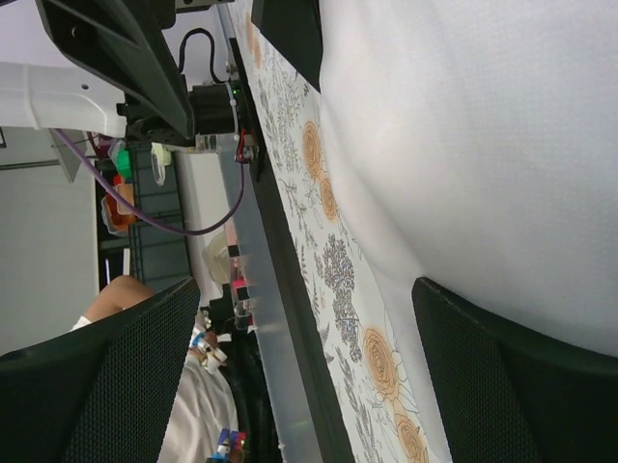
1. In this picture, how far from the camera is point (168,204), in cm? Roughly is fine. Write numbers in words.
two hundred forty-eight centimetres
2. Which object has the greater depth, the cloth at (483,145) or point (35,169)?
point (35,169)
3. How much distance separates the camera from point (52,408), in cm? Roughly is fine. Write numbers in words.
six centimetres
